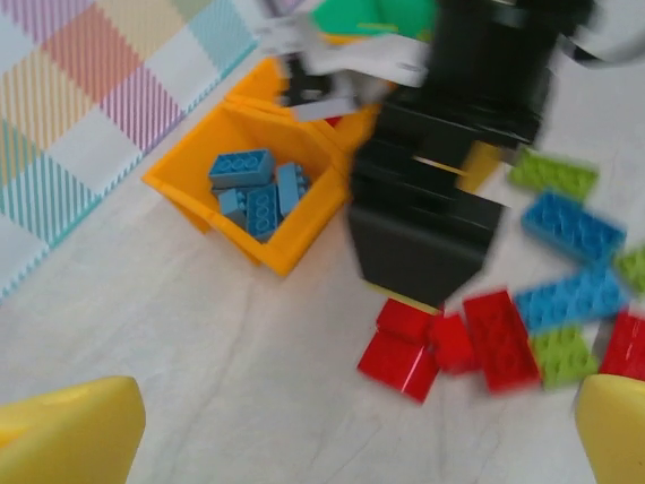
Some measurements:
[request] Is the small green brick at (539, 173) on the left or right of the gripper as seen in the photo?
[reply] right
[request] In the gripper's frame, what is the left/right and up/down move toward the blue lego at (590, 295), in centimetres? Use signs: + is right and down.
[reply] 15.0, 8.9
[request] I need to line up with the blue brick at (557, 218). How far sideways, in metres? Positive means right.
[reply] 0.147
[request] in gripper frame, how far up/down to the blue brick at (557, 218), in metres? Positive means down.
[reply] 0.060
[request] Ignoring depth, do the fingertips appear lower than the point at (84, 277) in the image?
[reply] yes
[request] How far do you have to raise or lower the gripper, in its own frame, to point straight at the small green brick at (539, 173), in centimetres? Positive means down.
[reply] 4.3
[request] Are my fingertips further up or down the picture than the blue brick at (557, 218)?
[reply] down
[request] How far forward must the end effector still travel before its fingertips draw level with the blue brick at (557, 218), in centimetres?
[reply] 22.6
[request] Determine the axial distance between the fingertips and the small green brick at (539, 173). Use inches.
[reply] 10.9
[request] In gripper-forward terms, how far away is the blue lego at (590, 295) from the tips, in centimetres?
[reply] 16.9
